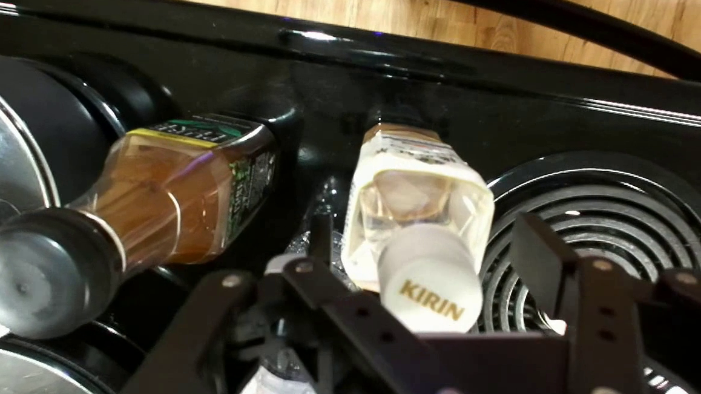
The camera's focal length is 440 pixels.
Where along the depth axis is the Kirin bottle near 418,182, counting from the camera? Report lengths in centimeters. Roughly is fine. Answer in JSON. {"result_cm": 18}
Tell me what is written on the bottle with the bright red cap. The lettered cap is white, not red.
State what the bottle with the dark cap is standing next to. It is on the black stovetop, to the left of a clear bottle with a white cap.
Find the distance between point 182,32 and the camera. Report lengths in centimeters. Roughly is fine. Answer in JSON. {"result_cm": 32}
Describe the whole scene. A robot gripper is held over a glossy black stovetop with coil burners. Two bottles stand on it, one with amber-brown contents and a black cap, the other clear with a white cap marked KIRIN. A light wood surface is visible along the top edge.
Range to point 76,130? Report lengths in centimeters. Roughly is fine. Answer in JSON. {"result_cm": 29}
